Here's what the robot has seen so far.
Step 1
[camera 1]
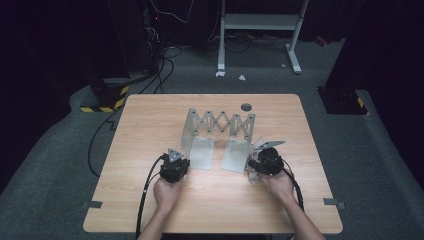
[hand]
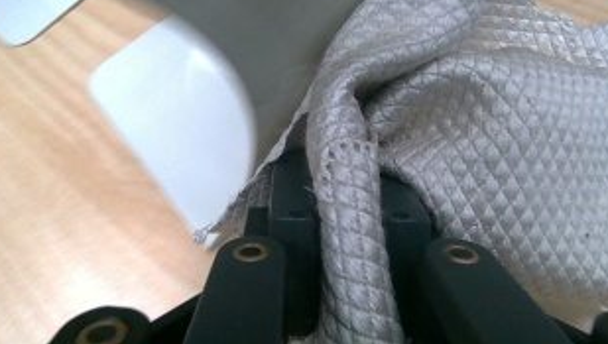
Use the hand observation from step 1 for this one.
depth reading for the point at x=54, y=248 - 137 mm
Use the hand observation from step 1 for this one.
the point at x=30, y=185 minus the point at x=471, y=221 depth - 59 mm
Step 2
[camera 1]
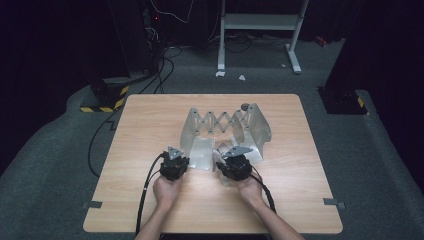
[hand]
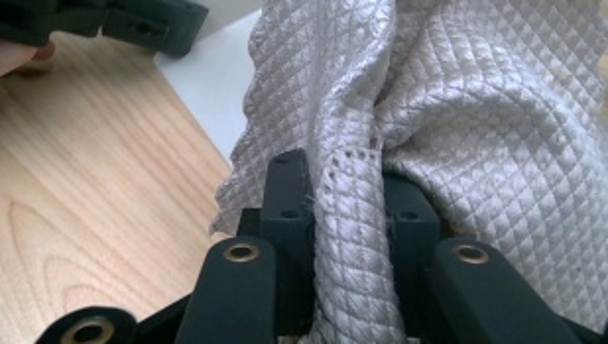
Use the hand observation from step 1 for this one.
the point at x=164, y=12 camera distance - 169 mm
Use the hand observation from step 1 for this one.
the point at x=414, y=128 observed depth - 95 mm
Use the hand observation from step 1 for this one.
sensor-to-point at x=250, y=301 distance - 61 mm
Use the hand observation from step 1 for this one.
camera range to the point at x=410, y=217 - 79 mm
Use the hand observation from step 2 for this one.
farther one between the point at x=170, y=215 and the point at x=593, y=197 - the point at x=170, y=215
